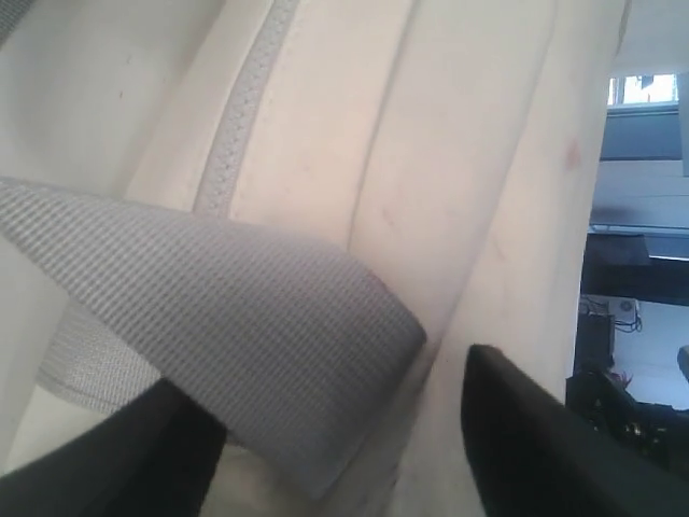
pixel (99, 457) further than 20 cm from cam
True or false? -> false
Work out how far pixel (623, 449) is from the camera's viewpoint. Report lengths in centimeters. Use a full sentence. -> Pixel (623, 449) lies at roughly 7.9 cm from the camera.
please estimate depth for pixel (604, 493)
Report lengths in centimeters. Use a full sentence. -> The range from the camera to pixel (604, 493) is 6.6 cm.
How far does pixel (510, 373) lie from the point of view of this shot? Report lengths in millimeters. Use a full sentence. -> From the viewpoint of this photo, pixel (510, 373) is 101 mm away.
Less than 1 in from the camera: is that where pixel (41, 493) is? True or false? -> false
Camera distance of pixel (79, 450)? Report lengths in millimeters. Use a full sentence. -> The camera sees pixel (79, 450) at a depth of 73 mm.
